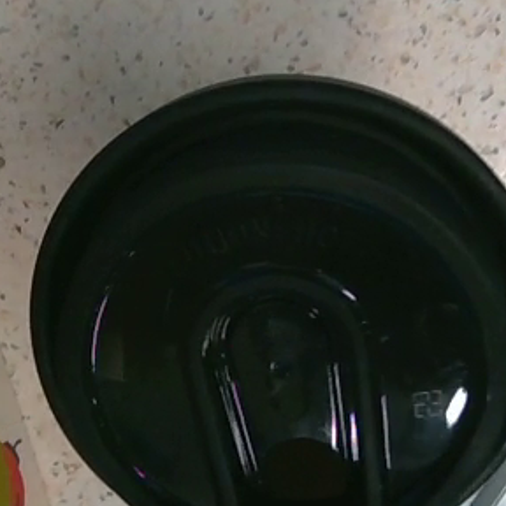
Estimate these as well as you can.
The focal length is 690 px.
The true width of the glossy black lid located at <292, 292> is 8.2cm.
